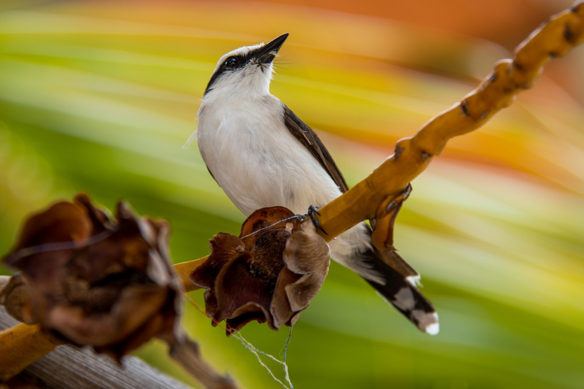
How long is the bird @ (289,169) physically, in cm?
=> about 13.5cm
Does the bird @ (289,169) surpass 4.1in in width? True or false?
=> false
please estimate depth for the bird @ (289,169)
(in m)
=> about 0.331m
